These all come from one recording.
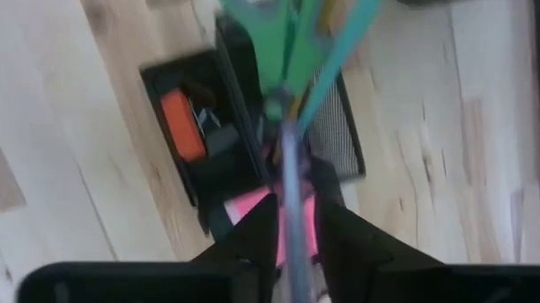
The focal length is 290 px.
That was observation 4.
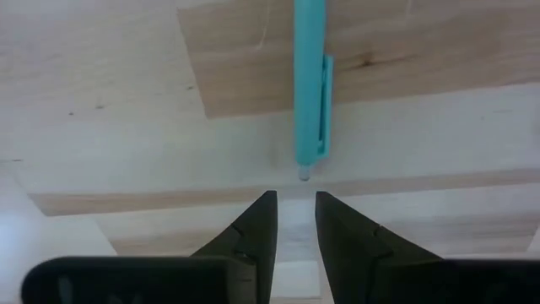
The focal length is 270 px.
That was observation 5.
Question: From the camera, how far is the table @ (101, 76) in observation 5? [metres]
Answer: 0.099 metres.

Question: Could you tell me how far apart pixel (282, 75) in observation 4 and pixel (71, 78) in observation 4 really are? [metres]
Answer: 0.165 metres.

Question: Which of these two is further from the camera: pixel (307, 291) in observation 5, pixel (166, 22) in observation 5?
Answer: Pixel (307, 291) in observation 5.

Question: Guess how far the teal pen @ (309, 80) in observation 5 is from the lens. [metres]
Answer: 0.089 metres.

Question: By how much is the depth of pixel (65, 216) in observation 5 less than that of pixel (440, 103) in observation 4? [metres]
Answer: 0.140 metres.

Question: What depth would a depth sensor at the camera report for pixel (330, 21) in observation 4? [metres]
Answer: 0.126 metres.

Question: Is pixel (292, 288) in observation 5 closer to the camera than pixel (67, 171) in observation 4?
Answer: Yes.

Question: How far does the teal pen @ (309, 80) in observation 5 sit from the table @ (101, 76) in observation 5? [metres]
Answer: 0.075 metres.

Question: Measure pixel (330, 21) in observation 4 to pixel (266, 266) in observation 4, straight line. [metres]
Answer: 0.107 metres.

